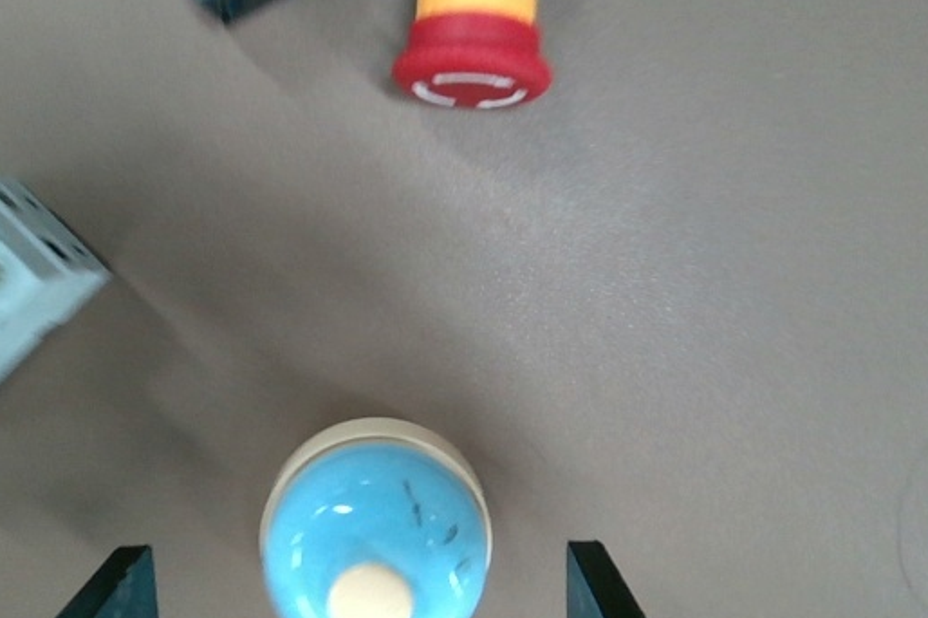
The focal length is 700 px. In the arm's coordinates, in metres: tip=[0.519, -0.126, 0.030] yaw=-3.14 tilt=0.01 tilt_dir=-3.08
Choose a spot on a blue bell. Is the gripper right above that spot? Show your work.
Blue bell: at (376, 543)
Going straight down, the gripper lands at: (360, 555)
Gap right in the image ~ 0.004 m
Gap up in the image ~ 0.003 m
Image right, in the arm's axes = (cos(yaw), sin(yaw)) = (cos(-3.14), sin(-3.14)) = (-1.000, -0.002)
Image up, in the arm's axes = (-sin(yaw), cos(yaw)) = (0.002, -1.000)
Move = gap right * image right + gap up * image up = 0.004 * (-1.000, -0.002) + 0.003 * (0.002, -1.000) = (-0.004, -0.003) m
Target = tip + move = (0.519, -0.126) + (-0.004, -0.003) = (0.515, -0.129) m
Distance to move = sqrt((-0.004)**2 + (-0.003)**2) = 0.005 m
Lined up (within 0.02 m)? 0.005 < 0.02, so yes
